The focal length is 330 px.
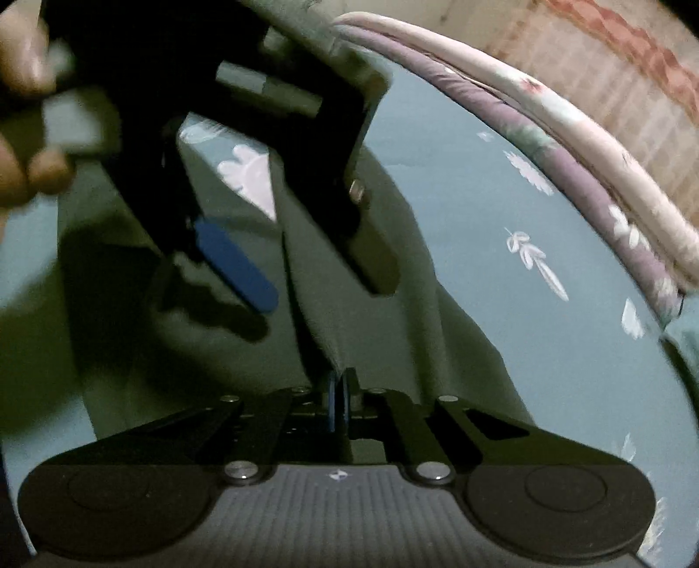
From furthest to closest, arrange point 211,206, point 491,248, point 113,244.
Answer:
point 491,248 > point 211,206 > point 113,244

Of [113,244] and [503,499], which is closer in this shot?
[503,499]

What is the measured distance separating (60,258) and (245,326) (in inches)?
5.66

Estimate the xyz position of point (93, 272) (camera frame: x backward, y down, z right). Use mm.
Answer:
(-156, -17, -149)

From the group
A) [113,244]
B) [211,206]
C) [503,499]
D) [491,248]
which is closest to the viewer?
[503,499]

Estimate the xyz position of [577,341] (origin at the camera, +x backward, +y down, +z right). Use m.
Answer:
(-0.296, 0.045, 0.270)

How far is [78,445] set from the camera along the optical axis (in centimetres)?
11.7

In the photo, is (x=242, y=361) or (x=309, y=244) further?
(x=309, y=244)

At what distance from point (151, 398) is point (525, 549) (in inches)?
6.14

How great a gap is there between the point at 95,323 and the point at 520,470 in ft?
0.637

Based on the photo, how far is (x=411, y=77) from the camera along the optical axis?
0.801 m

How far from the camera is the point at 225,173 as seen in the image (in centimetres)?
26.3

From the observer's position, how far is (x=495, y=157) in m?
0.563

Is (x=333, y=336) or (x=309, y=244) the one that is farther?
(x=309, y=244)

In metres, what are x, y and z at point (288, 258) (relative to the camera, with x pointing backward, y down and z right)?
(-0.200, -0.027, -0.031)

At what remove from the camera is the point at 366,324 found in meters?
0.186

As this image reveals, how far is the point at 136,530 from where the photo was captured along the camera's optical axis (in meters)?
0.034

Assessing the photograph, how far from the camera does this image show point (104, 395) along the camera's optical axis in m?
0.125

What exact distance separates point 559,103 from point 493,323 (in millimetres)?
772

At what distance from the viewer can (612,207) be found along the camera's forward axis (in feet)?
1.844

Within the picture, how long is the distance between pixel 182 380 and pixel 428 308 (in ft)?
0.475

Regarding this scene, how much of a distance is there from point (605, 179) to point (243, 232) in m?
0.848

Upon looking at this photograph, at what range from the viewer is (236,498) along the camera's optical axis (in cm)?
4.8
